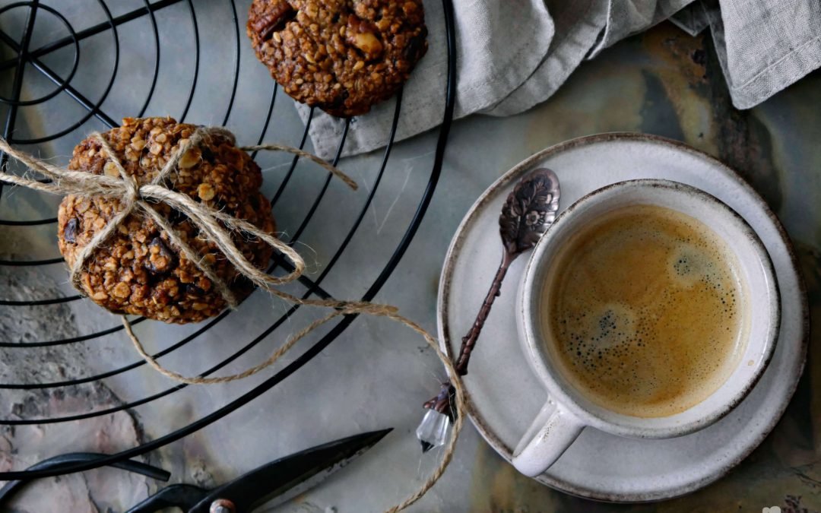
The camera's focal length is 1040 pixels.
- In this photo, does the white ceramic cup lie less than 30 inches from the point the shot was taken from? (yes/no)
- Yes.
- what depth is the ceramic saucer at
Give it in inches. Roughly is fine. Don't use digits.
- Sixteen inches.
- Estimate the true distance between the ornate silver spoon at (515, 242) and the granola cookie at (143, 242). Give it in inches. Roughly is fine. Don't use digits.
- Five inches.
- Depth reading at the granola cookie at (143, 242)? Give it in inches. Roughly is fine. Don't use digits.
- Fourteen inches.
- What's the distance from my viewpoint to the ornate silver spoon? Give it in inches. Roughly is fine. Don't use digits.
- Sixteen inches.
- What is the direct line distance between the ceramic saucer at (523, 390) and the white ceramic cup at (596, 416)? Give it in inches. Roughly is fine. Don't use digits.
- Two inches.
- distance camera the point at (703, 248)
Give it in inches. Roughly is fine. Don't use digits.
- Fifteen inches.
